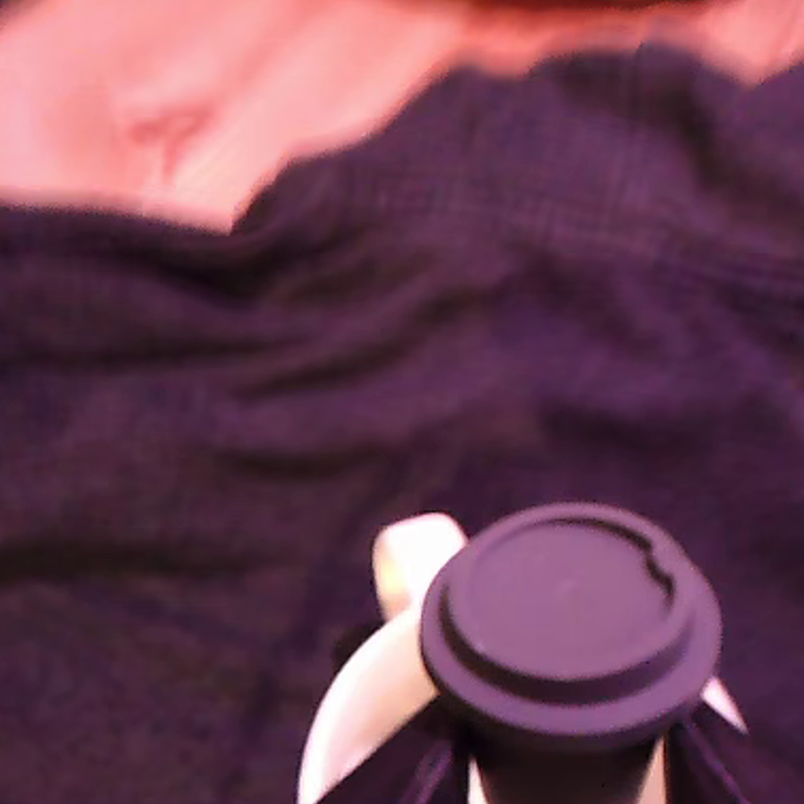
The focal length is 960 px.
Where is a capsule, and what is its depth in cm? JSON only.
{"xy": [573, 620], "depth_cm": 11.2}
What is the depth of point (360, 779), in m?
0.100
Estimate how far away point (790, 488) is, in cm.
27.8
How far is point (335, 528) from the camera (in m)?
0.265
